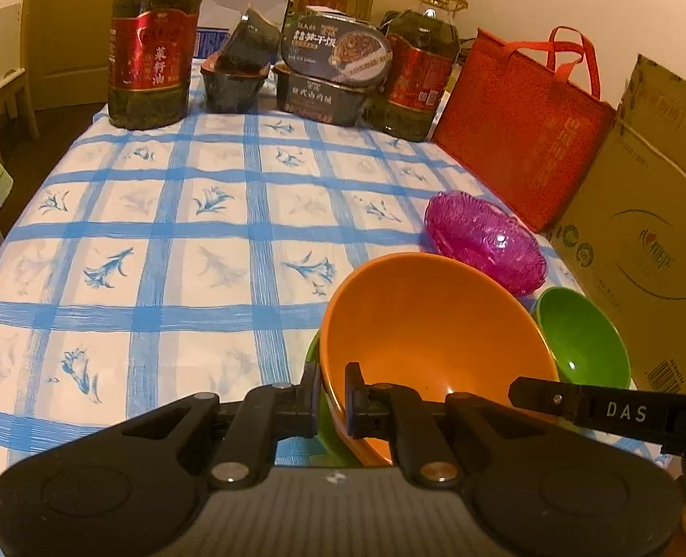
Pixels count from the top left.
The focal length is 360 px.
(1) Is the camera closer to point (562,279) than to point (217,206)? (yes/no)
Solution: no
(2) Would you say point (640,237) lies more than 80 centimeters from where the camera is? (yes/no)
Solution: no
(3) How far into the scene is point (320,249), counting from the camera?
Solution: approx. 40.4 centimeters
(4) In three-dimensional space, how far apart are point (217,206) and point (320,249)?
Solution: approx. 13.9 centimeters
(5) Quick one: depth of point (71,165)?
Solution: approx. 39.7 centimeters
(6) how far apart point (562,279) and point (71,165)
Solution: approx. 78.7 centimeters
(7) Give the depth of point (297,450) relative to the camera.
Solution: approx. 24.7 centimeters
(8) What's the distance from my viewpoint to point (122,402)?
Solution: approx. 22.9 centimeters
